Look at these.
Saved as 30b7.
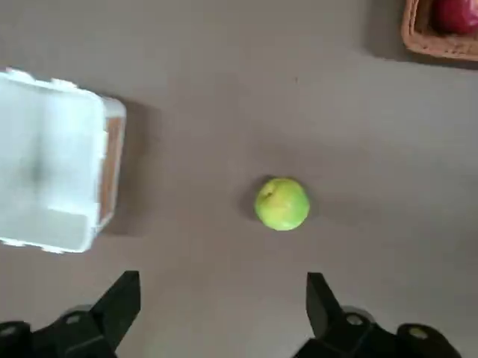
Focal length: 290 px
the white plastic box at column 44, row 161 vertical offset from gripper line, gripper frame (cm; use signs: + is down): -4.7
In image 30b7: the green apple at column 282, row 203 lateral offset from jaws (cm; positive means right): 6.5
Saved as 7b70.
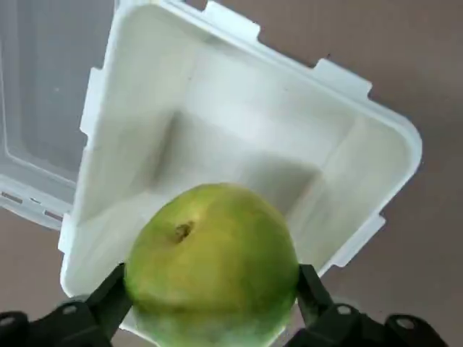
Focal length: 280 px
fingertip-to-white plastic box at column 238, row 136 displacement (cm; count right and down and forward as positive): [1.1, -7.4, 9.2]
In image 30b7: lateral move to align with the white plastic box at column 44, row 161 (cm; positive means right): -30.7
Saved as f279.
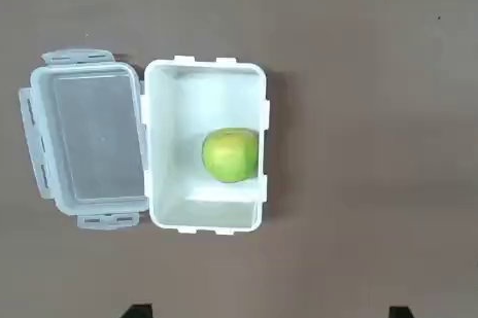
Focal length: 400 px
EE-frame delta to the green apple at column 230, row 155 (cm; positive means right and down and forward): [-8.0, -3.9, 36.1]
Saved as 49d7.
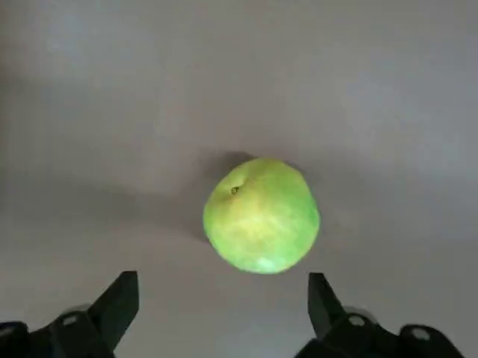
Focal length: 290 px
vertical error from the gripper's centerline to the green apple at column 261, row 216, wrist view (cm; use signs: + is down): -2.6
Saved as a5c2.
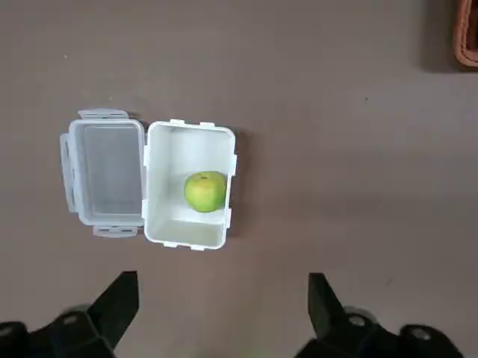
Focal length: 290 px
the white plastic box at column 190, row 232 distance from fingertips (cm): 43.4
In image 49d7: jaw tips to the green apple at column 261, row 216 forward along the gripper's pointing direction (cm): 3.2
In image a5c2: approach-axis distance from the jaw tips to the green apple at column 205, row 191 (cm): 34.7
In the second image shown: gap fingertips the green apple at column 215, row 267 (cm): 4.8
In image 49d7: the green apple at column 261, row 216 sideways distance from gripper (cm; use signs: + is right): 2.1
